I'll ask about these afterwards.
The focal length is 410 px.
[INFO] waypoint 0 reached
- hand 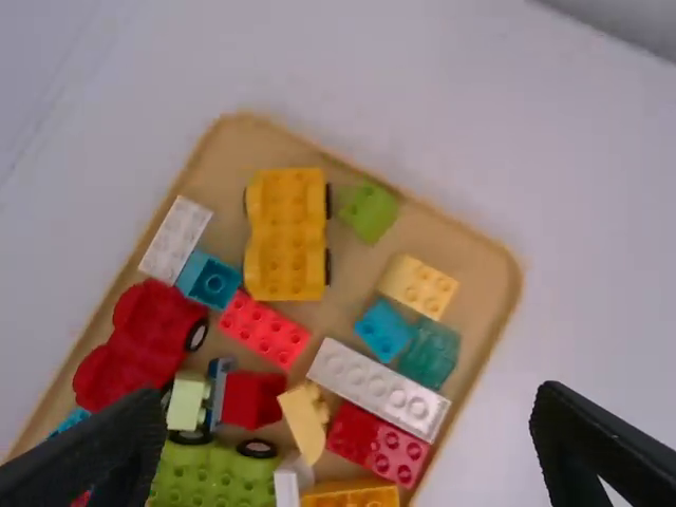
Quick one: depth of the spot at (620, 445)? about 6.5 cm
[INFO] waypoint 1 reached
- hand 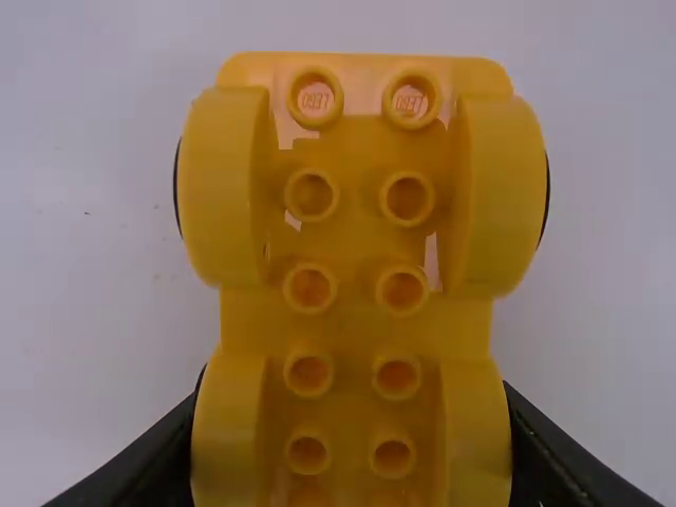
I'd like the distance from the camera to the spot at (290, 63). about 7.0 cm
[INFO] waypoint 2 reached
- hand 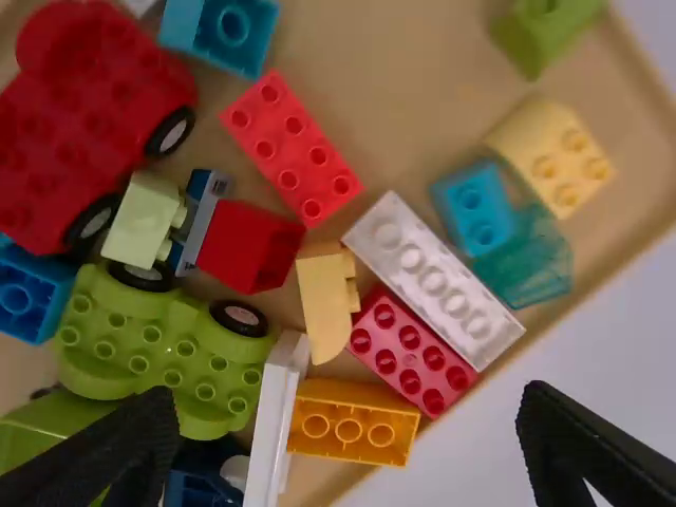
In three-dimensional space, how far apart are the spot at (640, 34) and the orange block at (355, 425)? about 23.2 cm
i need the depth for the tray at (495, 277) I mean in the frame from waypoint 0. about 31.0 cm
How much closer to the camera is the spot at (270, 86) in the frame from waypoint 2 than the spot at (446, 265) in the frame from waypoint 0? 14.1 cm
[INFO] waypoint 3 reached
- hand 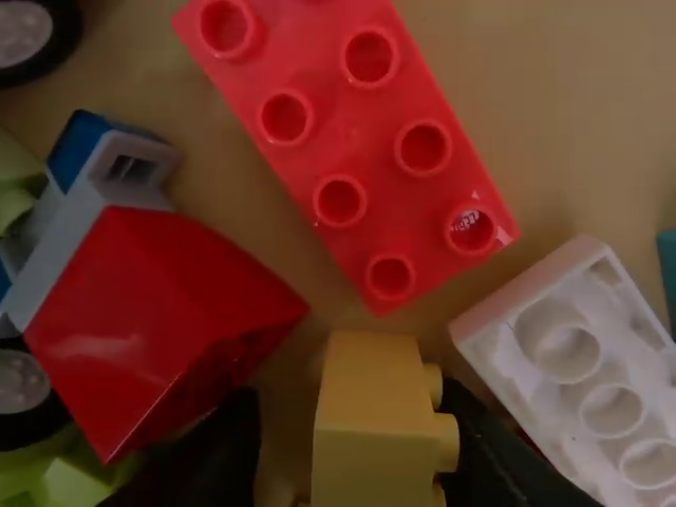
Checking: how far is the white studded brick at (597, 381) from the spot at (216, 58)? about 9.2 cm
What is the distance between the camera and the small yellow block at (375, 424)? about 6.4 cm
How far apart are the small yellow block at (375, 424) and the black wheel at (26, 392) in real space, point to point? about 6.3 cm
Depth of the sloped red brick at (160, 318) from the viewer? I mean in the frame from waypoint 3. about 6.1 cm
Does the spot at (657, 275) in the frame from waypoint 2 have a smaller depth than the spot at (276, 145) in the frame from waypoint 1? no
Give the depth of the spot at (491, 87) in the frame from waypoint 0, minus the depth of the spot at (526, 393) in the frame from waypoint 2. 24.6 cm
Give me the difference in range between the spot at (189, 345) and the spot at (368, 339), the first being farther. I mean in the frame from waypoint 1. about 5.2 cm
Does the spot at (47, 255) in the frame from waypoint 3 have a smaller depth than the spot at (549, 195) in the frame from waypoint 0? yes
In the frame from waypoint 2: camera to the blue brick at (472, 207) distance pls about 17.4 cm
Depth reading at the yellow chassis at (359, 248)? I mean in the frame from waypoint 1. about 7.3 cm
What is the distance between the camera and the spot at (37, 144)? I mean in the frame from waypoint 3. about 8.6 cm
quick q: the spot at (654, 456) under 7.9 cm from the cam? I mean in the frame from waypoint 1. no
